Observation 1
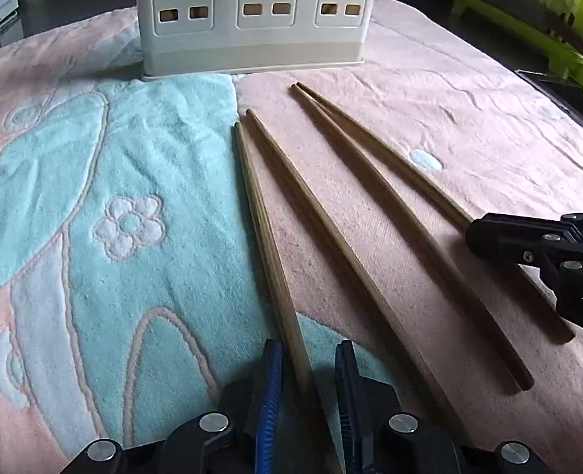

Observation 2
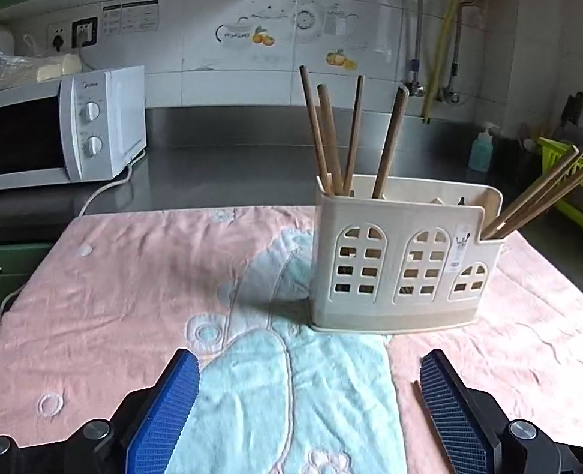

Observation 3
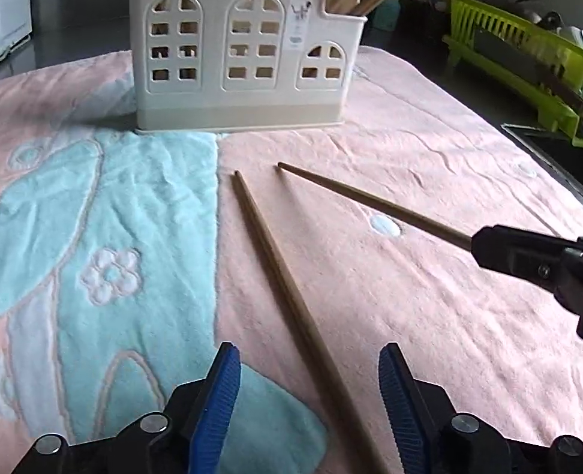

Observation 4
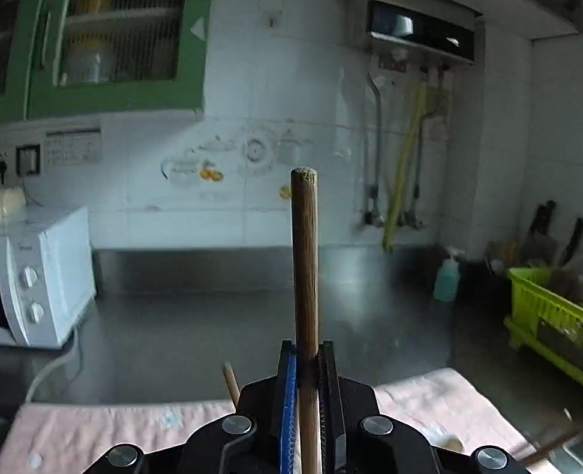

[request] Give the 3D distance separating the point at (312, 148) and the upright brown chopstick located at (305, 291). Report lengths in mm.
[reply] 975 millimeters
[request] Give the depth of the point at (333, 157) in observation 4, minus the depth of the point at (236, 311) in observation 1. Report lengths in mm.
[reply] 922 millimeters
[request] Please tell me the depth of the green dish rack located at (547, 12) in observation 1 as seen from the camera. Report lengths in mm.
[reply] 457 millimeters
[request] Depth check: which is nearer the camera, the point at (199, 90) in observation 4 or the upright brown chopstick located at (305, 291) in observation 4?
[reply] The upright brown chopstick located at (305, 291) in observation 4
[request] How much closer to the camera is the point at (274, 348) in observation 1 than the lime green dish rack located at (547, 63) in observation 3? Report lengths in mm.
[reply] 399 millimeters
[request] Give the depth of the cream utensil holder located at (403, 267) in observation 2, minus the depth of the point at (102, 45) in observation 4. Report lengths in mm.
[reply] -343 millimeters
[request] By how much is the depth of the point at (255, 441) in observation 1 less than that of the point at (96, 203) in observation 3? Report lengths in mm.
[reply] 154 millimeters
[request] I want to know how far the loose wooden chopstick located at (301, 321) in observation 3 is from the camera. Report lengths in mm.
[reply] 178 millimeters
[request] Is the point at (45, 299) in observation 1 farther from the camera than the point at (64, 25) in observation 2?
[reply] Nope
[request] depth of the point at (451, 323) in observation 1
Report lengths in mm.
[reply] 142 millimeters
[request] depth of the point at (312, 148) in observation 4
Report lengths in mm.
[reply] 1043 millimeters
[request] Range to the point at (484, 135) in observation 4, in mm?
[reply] 982 millimeters
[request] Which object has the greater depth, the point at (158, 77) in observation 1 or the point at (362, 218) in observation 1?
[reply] The point at (158, 77) in observation 1
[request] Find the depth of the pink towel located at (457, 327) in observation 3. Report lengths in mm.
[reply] 185 millimeters
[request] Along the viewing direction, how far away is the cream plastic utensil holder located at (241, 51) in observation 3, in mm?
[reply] 264 millimeters
